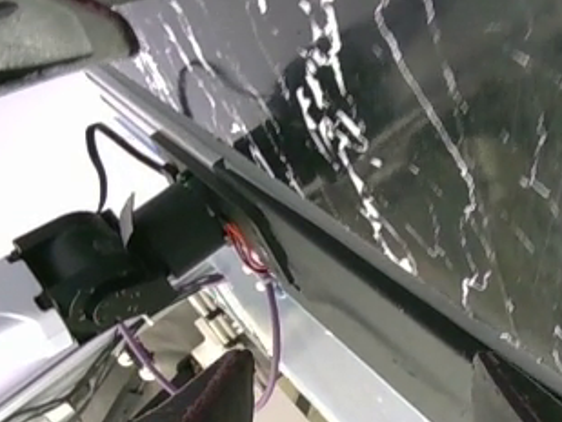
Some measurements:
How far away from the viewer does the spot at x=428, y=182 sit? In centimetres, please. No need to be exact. 24 cm
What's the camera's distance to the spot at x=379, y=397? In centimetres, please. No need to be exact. 53 cm
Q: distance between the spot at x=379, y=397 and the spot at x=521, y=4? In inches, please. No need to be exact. 17 in
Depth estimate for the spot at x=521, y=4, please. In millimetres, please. 146 mm
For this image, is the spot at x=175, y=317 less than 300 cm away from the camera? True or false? true
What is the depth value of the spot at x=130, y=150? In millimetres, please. 635 mm
